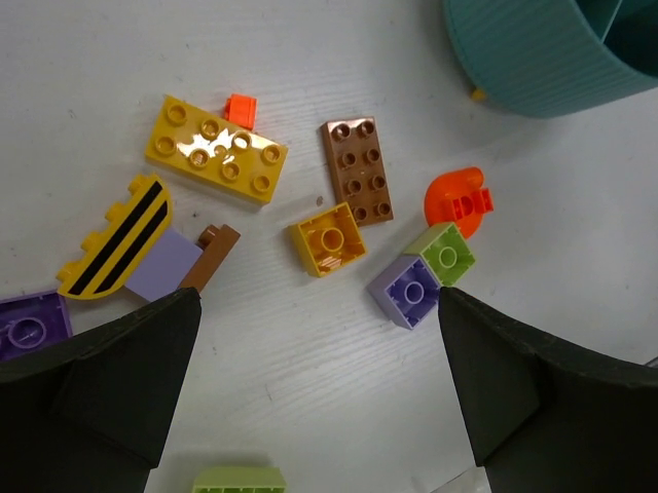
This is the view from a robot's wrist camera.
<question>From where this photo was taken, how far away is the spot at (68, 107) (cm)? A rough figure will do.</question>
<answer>19 centimeters, roughly.</answer>
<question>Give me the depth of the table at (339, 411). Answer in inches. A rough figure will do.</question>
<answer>About 10 inches.</answer>
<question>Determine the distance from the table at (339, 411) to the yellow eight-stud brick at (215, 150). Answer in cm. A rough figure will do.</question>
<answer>Around 17 centimeters.</answer>
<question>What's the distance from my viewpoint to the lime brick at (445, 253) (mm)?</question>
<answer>Somewhere near 251 millimeters.</answer>
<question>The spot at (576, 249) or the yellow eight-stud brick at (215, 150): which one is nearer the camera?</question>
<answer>That's the yellow eight-stud brick at (215, 150).</answer>
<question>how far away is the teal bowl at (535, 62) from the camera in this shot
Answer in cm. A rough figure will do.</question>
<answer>Close to 22 centimeters.</answer>
